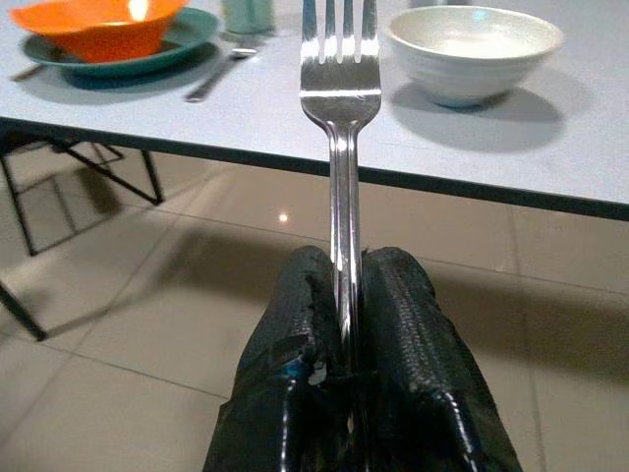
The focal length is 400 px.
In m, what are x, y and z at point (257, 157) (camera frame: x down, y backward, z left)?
(-0.060, -0.328, 0.047)

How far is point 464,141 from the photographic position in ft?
1.07

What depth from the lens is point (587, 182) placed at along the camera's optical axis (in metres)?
0.28

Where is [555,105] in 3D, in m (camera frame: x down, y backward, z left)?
(-0.115, -0.362, -0.221)

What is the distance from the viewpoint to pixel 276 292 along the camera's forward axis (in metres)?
0.08

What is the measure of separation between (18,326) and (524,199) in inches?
45.73

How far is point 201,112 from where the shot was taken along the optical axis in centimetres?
38.3

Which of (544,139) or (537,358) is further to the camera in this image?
(537,358)

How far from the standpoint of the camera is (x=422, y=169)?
299mm

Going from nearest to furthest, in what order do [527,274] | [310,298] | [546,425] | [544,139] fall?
[310,298], [544,139], [546,425], [527,274]

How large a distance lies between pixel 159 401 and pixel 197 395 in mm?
80

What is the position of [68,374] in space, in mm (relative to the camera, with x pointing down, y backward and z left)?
(325, -901, 561)

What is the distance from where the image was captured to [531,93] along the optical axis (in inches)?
14.91

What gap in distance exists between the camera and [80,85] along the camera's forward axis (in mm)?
441

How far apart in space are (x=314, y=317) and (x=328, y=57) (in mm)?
91

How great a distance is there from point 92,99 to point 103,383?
2.334 ft

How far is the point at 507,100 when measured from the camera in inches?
14.63

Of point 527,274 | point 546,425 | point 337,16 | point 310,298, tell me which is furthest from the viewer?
point 527,274

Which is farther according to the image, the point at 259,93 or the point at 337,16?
the point at 259,93

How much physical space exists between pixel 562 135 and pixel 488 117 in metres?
0.06

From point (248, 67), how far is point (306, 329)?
45.1cm

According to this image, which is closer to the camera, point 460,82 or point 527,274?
point 460,82

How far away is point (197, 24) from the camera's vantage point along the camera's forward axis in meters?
0.48
